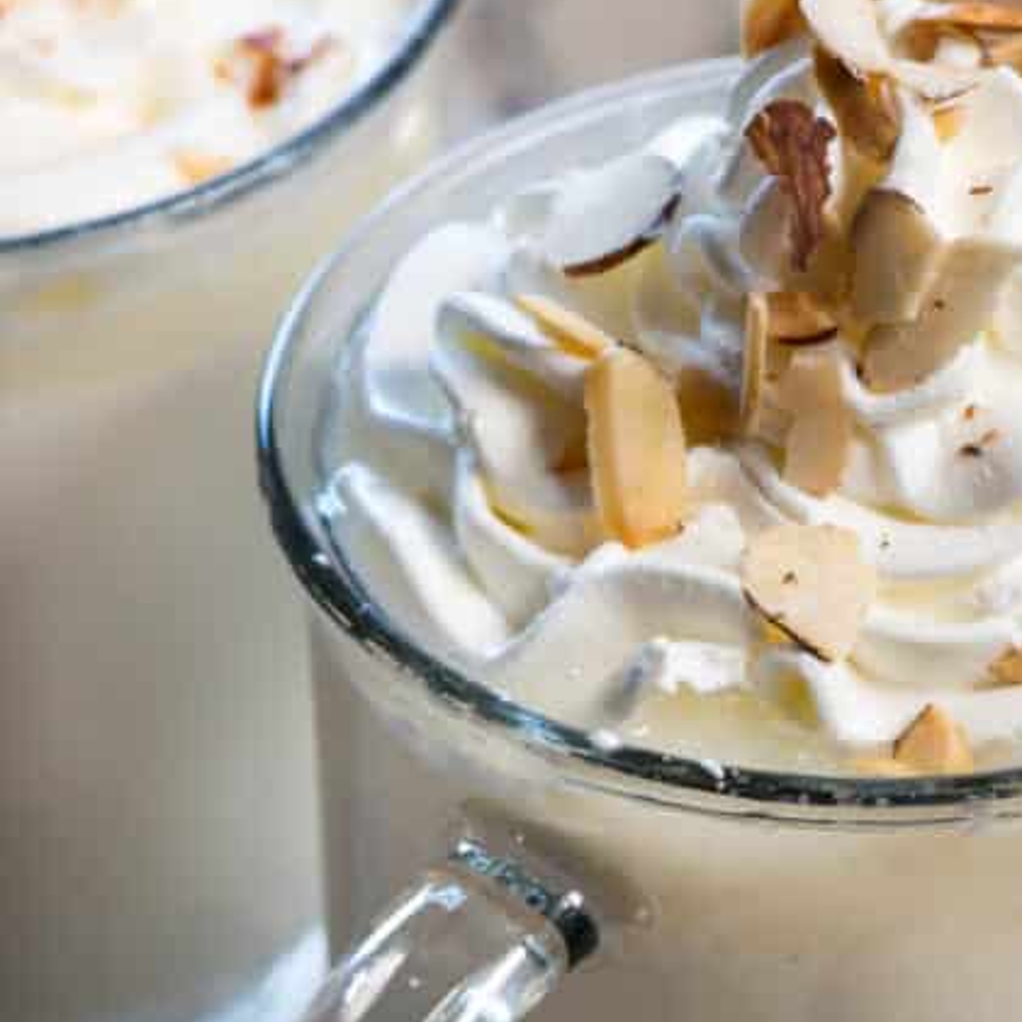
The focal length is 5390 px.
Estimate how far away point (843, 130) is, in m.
0.380
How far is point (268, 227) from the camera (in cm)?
43.1
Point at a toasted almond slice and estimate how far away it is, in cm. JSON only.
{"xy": [633, 448], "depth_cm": 37.2}
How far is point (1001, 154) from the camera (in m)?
0.389
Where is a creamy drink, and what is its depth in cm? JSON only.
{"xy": [860, 916], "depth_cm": 36.3}
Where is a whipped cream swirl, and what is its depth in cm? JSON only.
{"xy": [930, 461], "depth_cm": 37.5}
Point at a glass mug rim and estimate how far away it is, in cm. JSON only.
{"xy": [884, 792], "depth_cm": 35.3}
